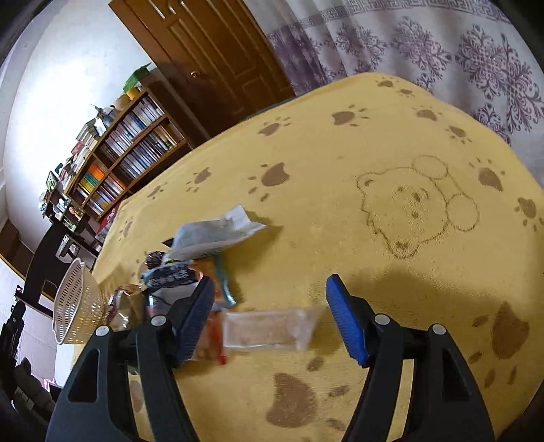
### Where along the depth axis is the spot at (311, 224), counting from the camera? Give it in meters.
approx. 0.185 m

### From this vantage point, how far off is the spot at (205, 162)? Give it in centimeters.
approx. 38.8 cm

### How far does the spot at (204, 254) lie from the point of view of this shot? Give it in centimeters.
approx. 20.2 cm

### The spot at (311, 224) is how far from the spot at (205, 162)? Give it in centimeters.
approx. 28.9 cm

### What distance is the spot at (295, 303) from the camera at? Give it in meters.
approx. 0.150 m

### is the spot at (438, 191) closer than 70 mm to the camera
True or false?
false

